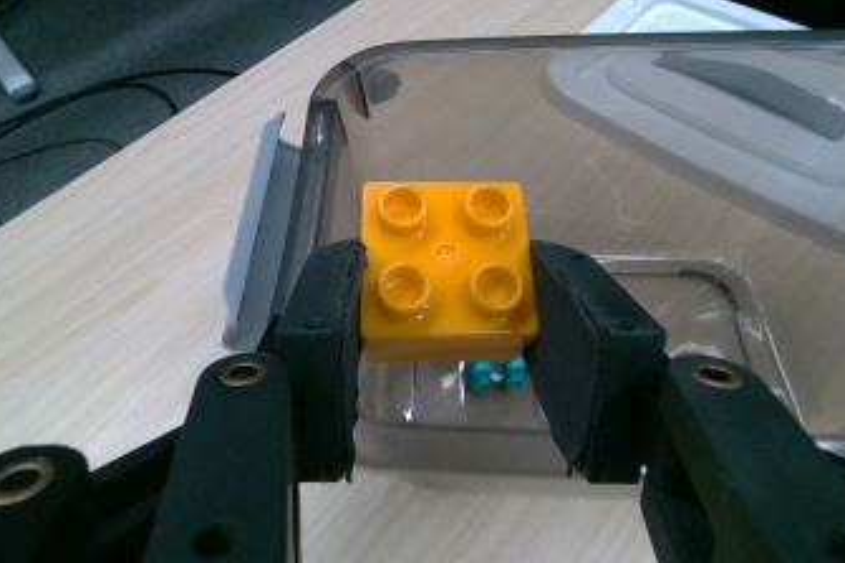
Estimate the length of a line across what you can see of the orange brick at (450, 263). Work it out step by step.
Physical span ≈ 3.6 cm
Endpoints: (450, 183), (450, 359)
Span in pixels = 359 − 183 = 176 px
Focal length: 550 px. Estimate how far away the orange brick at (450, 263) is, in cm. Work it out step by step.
Depth = focal length × physical span / span in pixels = 550 × 3.6 / 176 = 11.2 cm
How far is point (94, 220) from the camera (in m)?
0.349
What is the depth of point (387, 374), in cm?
27.6
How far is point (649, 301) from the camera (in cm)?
29.1
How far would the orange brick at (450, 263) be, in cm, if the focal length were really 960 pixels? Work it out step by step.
Depth = focal length × physical span / span in pixels = 960 × 3.6 / 176 = 19.6 cm
